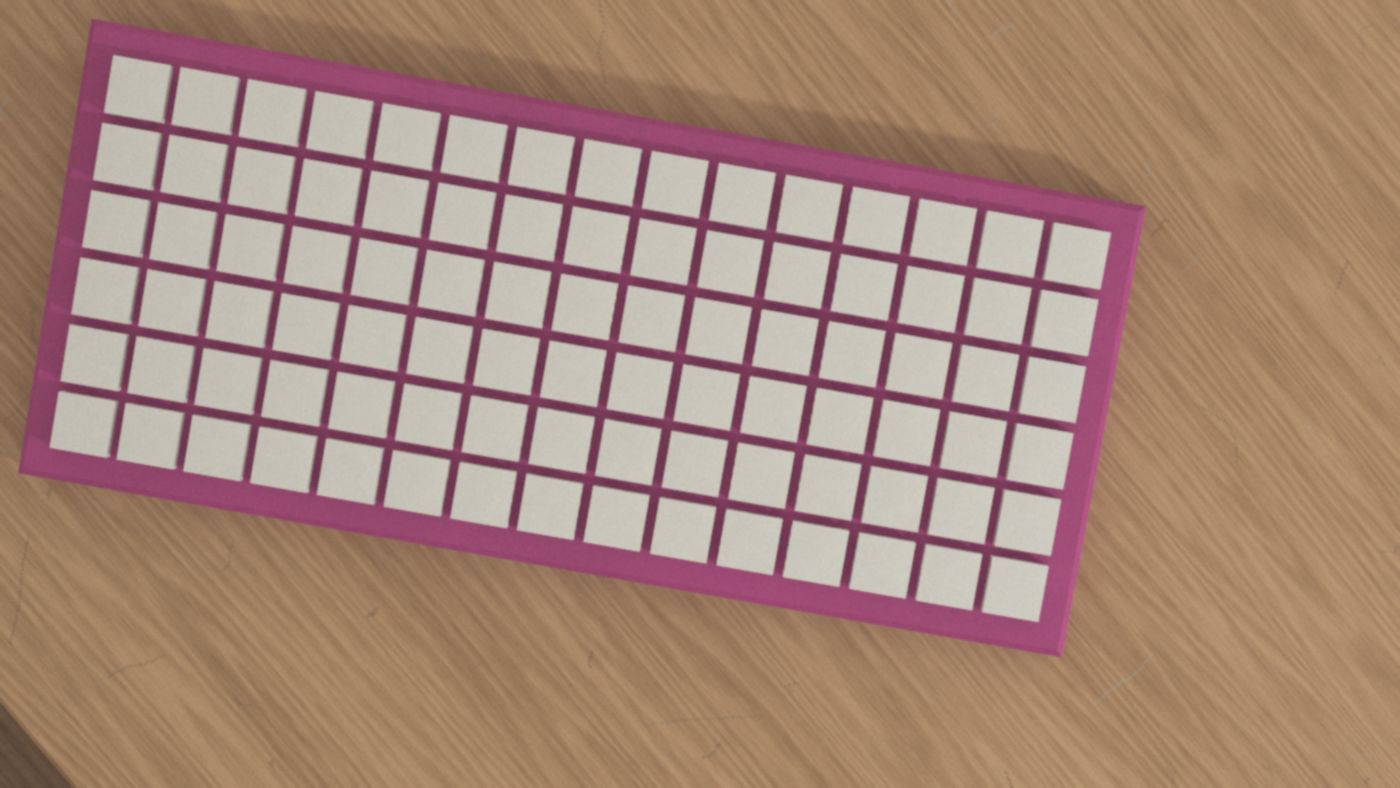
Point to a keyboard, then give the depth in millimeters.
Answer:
(578,338), 493 millimeters

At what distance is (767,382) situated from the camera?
0.491m

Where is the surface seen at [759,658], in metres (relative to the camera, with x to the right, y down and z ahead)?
(0.017, 0.077, 0.511)

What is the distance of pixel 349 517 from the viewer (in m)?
0.496

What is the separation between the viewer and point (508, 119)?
0.491 meters

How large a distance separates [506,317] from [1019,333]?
0.471ft

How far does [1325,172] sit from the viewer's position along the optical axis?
50.5 cm

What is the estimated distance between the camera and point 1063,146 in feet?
1.657

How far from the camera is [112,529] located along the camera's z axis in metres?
0.510

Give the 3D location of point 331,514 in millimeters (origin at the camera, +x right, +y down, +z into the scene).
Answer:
(-104, 34, 496)

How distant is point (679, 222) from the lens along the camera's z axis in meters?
0.492

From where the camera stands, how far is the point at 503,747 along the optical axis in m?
0.512

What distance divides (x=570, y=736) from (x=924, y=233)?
0.178 m

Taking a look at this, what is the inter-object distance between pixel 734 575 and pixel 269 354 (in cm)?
14.5

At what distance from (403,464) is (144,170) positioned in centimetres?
10.9
